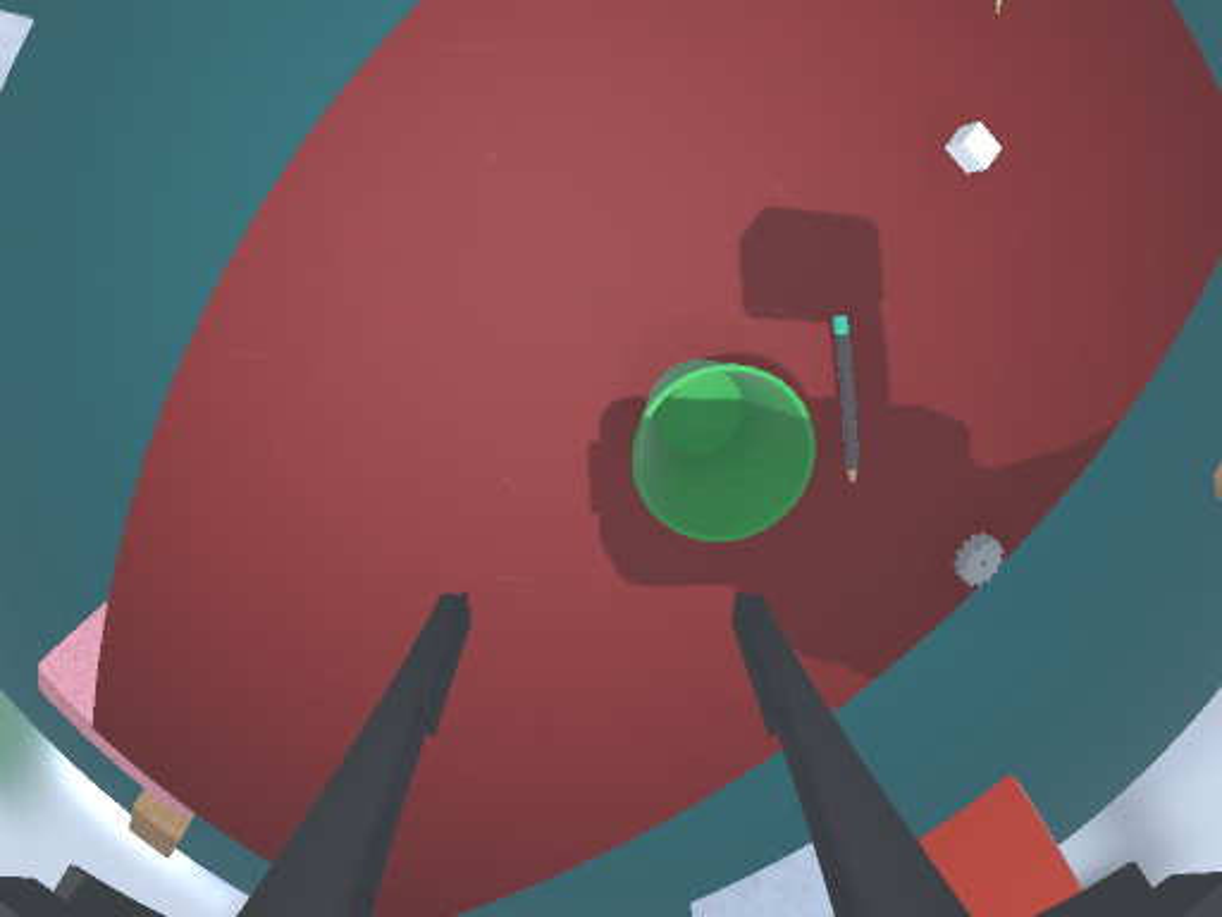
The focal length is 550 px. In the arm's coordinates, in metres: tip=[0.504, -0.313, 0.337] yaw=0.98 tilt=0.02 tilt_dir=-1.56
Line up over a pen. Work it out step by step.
Pen: at (846, 395)
Where the gripper would land: (606, 364)
Offset right in the picture: about 0.157 m
Offset up in the picture: about -0.014 m
Picture right, in the arm's axes = (cos(yaw), sin(yaw)) = (cos(0.98), sin(0.98)) = (0.557, 0.830)
Picture up, in the arm's axes = (-sin(yaw), cos(yaw)) = (-0.830, 0.557)
Move = offset right * picture right + offset up * picture up = 0.157 * (0.557, 0.830) + (-0.014) * (-0.830, 0.557) = (0.099, 0.123) m
Target = tip + move = (0.504, -0.313) + (0.099, 0.123) = (0.603, -0.190) m
Distance to move = sqrt(0.099^2 + 0.123^2) = 0.158 m
Lined up to begin with (within 0.02 m)? 0.158 >= 0.02, so no
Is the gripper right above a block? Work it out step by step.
Block: at (972, 146)
Where the gripper would land: (606, 364)
Offset right in the picture: about 0.236 m
Offset up in the picture: about 0.165 m
Picture right, in the arm's axes = (cos(yaw), sin(yaw)) = (cos(0.98), sin(0.98)) = (0.557, 0.830)
Picture up, in the arm's axes = (-sin(yaw), cos(yaw)) = (-0.830, 0.557)
Move = offset right * picture right + offset up * picture up = 0.236 * (0.557, 0.830) + 0.165 * (-0.830, 0.557) = (-0.005, 0.288) m
Target = tip + move = (0.504, -0.313) + (-0.005, 0.288) = (0.499, -0.025) m
Distance to move = sqrt((-0.005)^2 + 0.288^2) = 0.288 m
Lined up (within 0.02 m)? 0.288 >= 0.02, so no
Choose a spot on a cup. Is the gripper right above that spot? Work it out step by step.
Cup: at (721, 450)
Where the gripper would land: (606, 364)
Offset right in the picture: about 0.075 m
Offset up in the picture: about -0.052 m
Picture right, in the arm's axes = (cos(yaw), sin(yaw)) = (cos(0.98), sin(0.98)) = (0.557, 0.830)
Picture up, in the arm's axes = (-sin(yaw), cos(yaw)) = (-0.830, 0.557)
Move = offset right * picture right + offset up * picture up = 0.075 * (0.557, 0.830) + (-0.052) * (-0.830, 0.557) = (0.085, 0.033) m
Target = tip + move = (0.504, -0.313) + (0.085, 0.033) = (0.589, -0.280) m
Distance to move = sqrt(0.085^2 + 0.033^2) = 0.091 m
Lined up (within 0.02 m)? 0.091 >= 0.02, so no
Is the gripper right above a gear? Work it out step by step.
Gear: at (979, 559)
Where the gripper would land: (606, 364)
Offset right in the picture: about 0.307 m
Offset up in the picture: about -0.142 m
Picture right, in the arm's axes = (cos(yaw), sin(yaw)) = (cos(0.98), sin(0.98)) = (0.557, 0.830)
Picture up, in the arm's axes = (-sin(yaw), cos(yaw)) = (-0.830, 0.557)
Move = offset right * picture right + offset up * picture up = 0.307 * (0.557, 0.830) + (-0.142) * (-0.830, 0.557) = (0.289, 0.176) m
Target = tip + move = (0.504, -0.313) + (0.289, 0.176) = (0.793, -0.137) m
Distance to move = sqrt(0.289^2 + 0.176^2) = 0.338 m
Lined up (within 0.02 m)? 0.338 >= 0.02, so no
